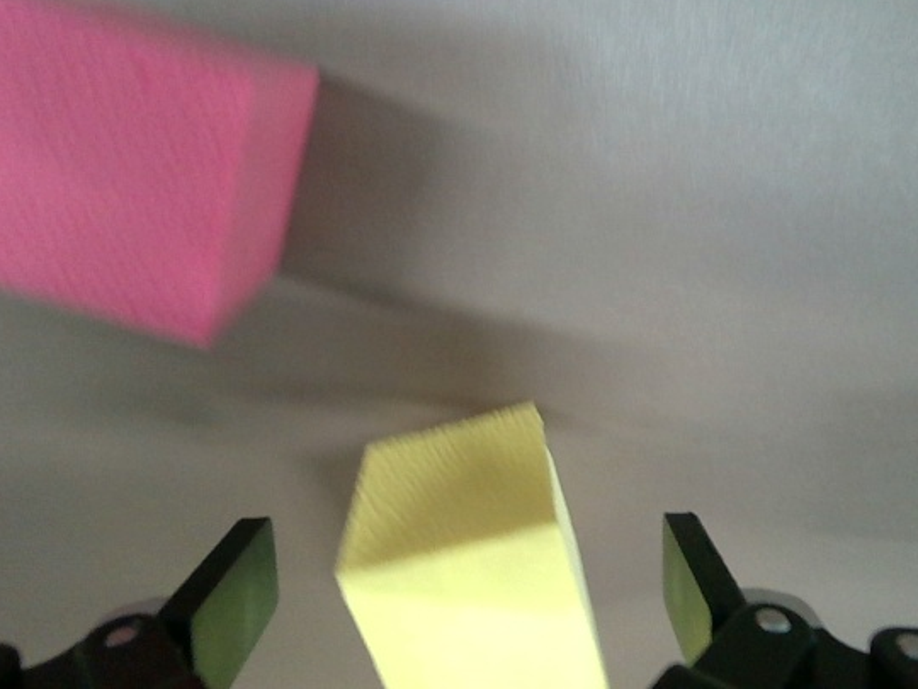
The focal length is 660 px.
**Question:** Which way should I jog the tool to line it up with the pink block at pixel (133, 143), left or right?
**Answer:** Easy: left.

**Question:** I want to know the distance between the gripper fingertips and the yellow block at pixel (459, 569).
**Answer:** approx 1.1 centimetres

